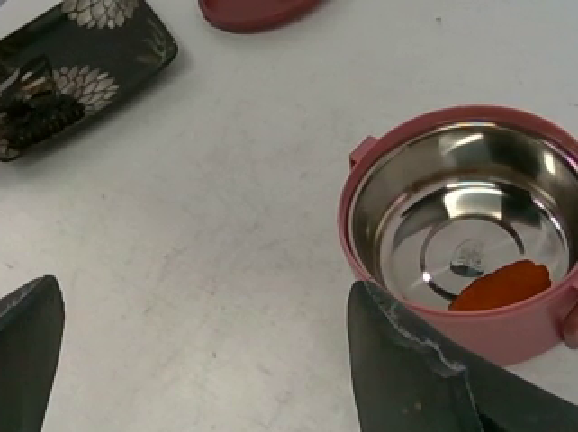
(1) Align with the food near (526, 279): left or right?
Solution: right
(2) would 200 mm of forward travel leave the gripper short of the food near (526, 279)
Answer yes or no.
Solution: no
